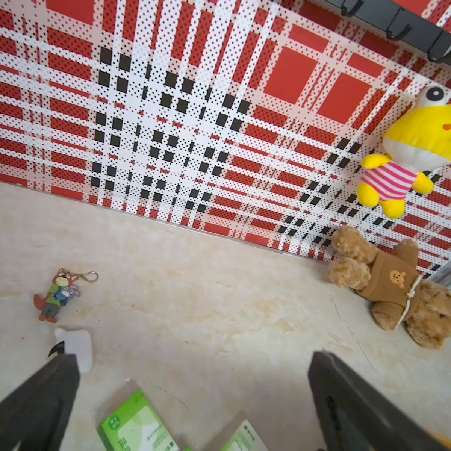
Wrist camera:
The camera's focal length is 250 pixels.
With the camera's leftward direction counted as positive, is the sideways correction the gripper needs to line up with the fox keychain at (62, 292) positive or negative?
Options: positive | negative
positive
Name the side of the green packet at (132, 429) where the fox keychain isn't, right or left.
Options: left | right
right
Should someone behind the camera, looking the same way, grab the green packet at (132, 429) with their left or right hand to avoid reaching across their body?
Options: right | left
left
